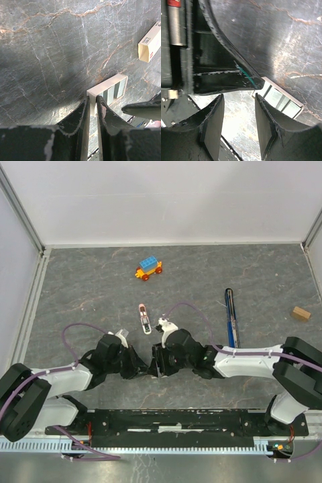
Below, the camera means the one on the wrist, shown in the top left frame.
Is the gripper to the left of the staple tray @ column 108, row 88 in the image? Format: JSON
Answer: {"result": true}
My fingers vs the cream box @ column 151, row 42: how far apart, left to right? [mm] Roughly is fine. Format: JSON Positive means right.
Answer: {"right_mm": 77}
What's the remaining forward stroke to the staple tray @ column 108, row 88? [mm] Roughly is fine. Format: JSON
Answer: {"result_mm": 12}
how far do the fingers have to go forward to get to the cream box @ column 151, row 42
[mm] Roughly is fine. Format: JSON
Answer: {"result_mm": 79}
